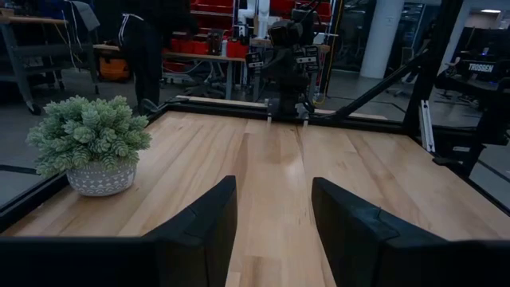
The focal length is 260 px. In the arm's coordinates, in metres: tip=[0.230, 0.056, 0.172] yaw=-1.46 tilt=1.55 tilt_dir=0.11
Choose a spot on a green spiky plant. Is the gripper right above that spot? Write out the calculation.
Green spiky plant: at (89, 131)
Spot straight below the gripper: below the image
Gap right in the image ≈ -0.223 m
Gap up in the image ≈ 0.215 m
Image right, in the arm's axes = (cos(yaw), sin(yaw)) = (cos(-1.46), sin(-1.46)) = (0.111, -0.994)
Image up, in the arm's axes = (-sin(yaw), cos(yaw)) = (0.994, 0.111)
Move = gap right · image right + gap up · image up = -0.223 · (0.111, -0.994) + 0.215 · (0.994, 0.111) = (0.189, 0.246) m
New position = tip + move = (0.230, 0.056) + (0.189, 0.246) = (0.419, 0.302) m
Distance to move = √(0.189² + 0.246²) = 0.310 m
Lined up (within 0.02 m)? 0.310 ≥ 0.02, so no
